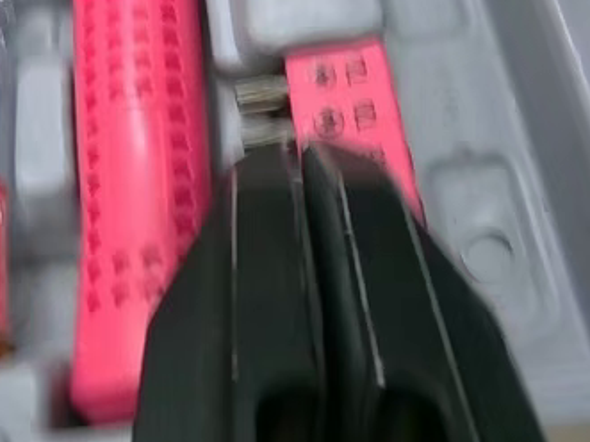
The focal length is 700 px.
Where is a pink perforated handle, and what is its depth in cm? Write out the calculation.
Position in the image: (141, 111)
Opposite edges: (77, 136), (206, 137)
Apparent span = sqrt((206 - 77)^2 + (137 - 136)^2) = 129 px
True span ≈ 2.0 cm
Distance = focal length * true span / apparent span = 700 * 2.0 / 129 = 10.9 cm
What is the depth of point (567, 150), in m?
0.106
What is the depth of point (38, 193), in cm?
11.0
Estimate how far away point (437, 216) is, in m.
0.113
